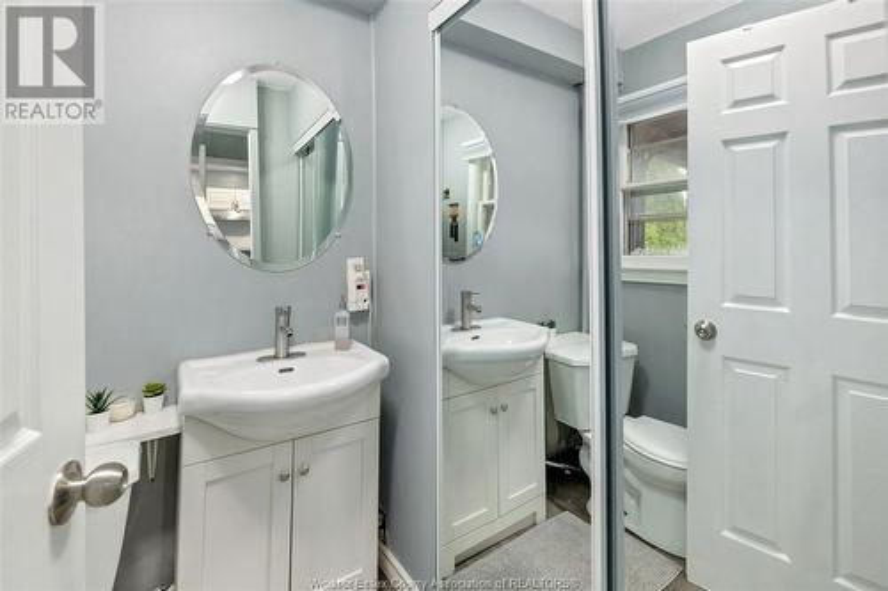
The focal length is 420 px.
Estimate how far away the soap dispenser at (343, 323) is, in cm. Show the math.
Edge pixels: (341, 296), (344, 350)
Physical size ≈ 21.2 cm
Size in pixels = √((344 − 341)² + (350 − 296)²) = 54 px
Distance = focal length × physical size ÷ size in pixels = 420 × 21.2 ÷ 54 = 164.9 cm
